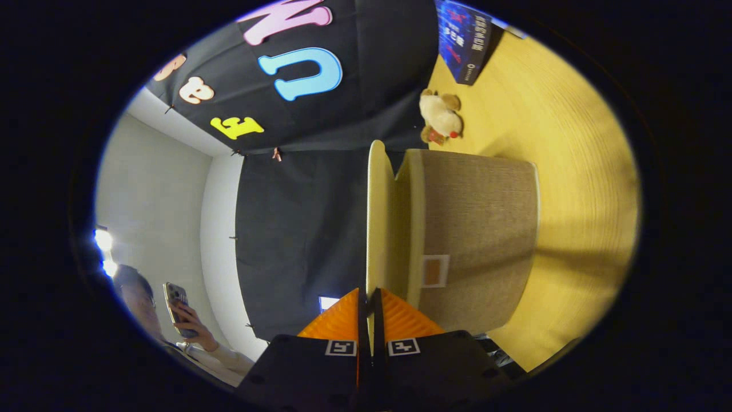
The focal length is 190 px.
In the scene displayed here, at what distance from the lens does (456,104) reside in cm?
34.6

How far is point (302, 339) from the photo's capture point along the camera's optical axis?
0.063m

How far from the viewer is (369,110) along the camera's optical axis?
84.1cm

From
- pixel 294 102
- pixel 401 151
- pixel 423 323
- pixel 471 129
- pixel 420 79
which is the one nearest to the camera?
pixel 423 323

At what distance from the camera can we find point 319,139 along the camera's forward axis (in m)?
1.170

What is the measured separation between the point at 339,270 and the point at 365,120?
1.030m

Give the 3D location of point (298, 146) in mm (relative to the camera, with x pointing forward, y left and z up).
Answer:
(1230, 536, 568)

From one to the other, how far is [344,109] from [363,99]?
132mm

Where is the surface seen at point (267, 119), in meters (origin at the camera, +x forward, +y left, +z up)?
(0.862, 0.623, 0.641)

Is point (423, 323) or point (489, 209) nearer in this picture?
point (423, 323)

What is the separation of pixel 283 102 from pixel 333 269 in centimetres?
113.7

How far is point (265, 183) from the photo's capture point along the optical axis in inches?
49.77

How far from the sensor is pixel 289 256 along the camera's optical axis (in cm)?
114.7

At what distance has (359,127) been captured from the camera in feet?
3.350

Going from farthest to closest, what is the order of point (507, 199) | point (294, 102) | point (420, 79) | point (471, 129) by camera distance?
point (294, 102)
point (420, 79)
point (471, 129)
point (507, 199)

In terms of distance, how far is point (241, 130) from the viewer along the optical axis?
3.058 feet

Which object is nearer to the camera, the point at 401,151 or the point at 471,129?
the point at 471,129

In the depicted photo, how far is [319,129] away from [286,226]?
2.505ft

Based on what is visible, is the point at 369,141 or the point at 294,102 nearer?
the point at 294,102

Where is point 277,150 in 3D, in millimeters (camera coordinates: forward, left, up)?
(1254, 734, 558)

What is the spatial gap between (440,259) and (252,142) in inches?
60.63

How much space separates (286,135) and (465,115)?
3.783 ft

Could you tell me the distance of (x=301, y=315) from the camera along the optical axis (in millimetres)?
1085
